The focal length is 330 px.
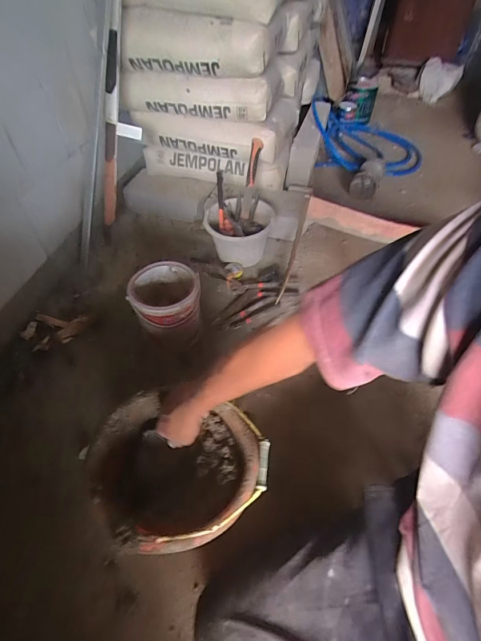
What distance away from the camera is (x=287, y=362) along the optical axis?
427mm

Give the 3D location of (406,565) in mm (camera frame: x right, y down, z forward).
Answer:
(185, 273, 372)

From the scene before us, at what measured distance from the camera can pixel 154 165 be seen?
4.243 feet

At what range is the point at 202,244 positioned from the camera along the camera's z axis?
1246mm

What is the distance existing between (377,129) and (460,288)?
1975mm

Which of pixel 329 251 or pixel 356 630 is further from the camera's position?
pixel 329 251

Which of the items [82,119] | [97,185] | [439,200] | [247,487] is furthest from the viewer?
[439,200]

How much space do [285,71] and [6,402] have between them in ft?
4.07

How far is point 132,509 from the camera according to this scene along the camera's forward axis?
552 millimetres

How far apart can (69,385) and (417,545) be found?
0.82m

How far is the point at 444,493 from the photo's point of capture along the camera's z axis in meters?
0.33

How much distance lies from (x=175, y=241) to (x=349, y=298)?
1005mm

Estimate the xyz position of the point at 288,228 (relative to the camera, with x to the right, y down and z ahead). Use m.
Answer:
(0.164, -0.314, 1.138)

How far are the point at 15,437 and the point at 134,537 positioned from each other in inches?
18.50

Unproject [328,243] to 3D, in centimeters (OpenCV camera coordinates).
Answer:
(31.8, -27.7, 120.6)

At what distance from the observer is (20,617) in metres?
0.56

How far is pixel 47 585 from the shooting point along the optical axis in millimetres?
597

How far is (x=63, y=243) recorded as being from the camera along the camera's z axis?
1.04 meters

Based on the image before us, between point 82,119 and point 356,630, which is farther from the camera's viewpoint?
point 82,119

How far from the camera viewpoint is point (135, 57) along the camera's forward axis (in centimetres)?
100.5

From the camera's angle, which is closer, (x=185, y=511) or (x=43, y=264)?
(x=185, y=511)

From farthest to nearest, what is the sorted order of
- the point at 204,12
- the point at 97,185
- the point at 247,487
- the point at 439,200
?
1. the point at 439,200
2. the point at 97,185
3. the point at 204,12
4. the point at 247,487

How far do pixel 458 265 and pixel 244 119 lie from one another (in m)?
1.05
